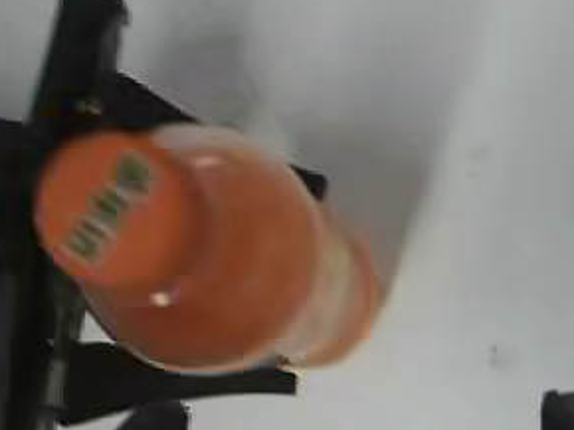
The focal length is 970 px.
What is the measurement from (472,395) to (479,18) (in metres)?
0.161

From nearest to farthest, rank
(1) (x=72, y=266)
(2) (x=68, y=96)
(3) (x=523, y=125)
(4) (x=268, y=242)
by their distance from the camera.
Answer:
(1) (x=72, y=266), (4) (x=268, y=242), (2) (x=68, y=96), (3) (x=523, y=125)

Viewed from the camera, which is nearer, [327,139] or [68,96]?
[68,96]

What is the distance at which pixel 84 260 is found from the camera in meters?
0.184

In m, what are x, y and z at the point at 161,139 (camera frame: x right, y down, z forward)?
(-0.027, -0.016, 0.213)

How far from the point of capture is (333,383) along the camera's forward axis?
0.414m

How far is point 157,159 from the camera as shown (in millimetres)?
190

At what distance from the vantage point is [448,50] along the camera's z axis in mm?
421

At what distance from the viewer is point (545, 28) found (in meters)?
0.412

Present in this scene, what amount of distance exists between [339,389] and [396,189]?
90mm

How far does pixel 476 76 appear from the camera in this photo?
41.7cm

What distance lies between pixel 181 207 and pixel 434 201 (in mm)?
240

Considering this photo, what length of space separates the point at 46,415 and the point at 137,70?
191mm

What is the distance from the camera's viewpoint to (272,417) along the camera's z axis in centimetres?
41.8

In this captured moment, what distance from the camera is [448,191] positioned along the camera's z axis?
1.355 feet

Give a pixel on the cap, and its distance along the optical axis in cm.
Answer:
[117,215], 18.5 cm

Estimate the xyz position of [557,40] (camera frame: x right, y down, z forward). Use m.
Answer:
(0.115, -0.074, 0.410)

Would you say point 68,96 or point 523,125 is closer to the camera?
point 68,96
